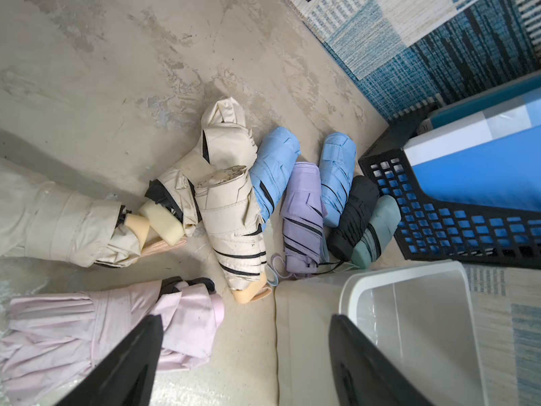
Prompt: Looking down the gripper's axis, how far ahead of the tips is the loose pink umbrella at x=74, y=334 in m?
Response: About 0.054m

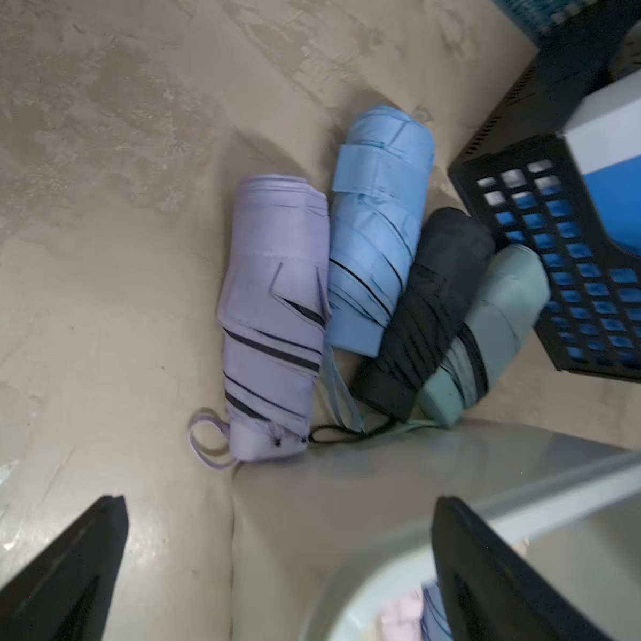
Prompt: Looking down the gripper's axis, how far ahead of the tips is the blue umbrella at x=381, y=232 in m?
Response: About 0.168m

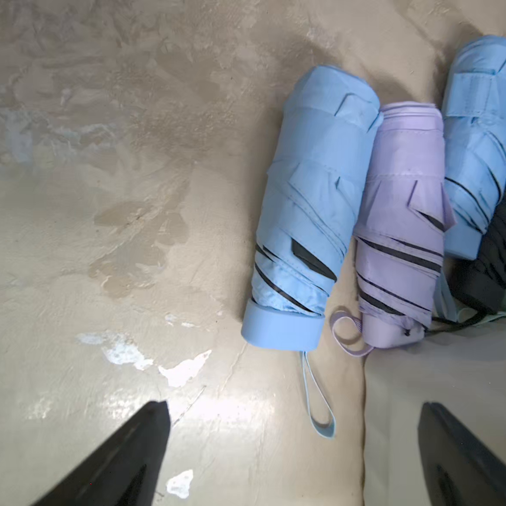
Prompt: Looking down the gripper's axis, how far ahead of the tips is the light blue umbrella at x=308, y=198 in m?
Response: About 0.094m

